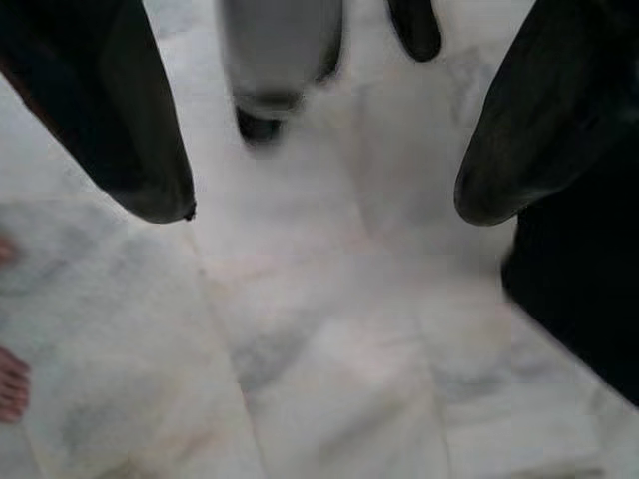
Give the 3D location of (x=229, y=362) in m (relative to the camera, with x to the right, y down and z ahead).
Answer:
(-0.138, 0.181, 0.621)

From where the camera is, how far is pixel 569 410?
0.781 metres

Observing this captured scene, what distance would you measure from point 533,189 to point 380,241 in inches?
22.23

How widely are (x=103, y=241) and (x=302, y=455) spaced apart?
0.457 metres

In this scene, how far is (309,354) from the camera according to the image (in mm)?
636

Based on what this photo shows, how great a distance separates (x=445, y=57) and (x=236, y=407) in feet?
2.114

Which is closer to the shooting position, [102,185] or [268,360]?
[102,185]

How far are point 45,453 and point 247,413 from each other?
0.997 ft

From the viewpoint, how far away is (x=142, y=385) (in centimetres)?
60.5

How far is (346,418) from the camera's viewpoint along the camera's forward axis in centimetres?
65.0

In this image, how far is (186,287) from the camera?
599mm

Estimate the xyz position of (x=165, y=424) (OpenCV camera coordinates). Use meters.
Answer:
(-0.236, 0.276, 0.614)

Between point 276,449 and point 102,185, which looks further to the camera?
point 276,449

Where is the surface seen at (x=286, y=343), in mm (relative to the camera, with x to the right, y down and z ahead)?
(-49, 153, 631)

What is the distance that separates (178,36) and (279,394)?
55.5 cm

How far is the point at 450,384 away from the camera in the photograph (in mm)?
680

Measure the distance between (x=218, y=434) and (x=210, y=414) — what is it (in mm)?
36

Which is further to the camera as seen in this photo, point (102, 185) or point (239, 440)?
point (239, 440)

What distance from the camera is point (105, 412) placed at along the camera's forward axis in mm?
601

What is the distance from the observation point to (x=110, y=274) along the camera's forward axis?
1.907 feet

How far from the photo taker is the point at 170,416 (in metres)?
0.614
